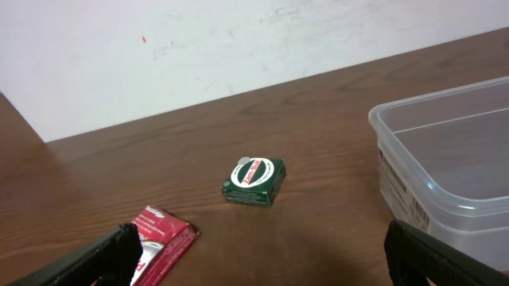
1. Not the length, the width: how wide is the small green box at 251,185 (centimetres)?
My estimate is 6.6 centimetres.
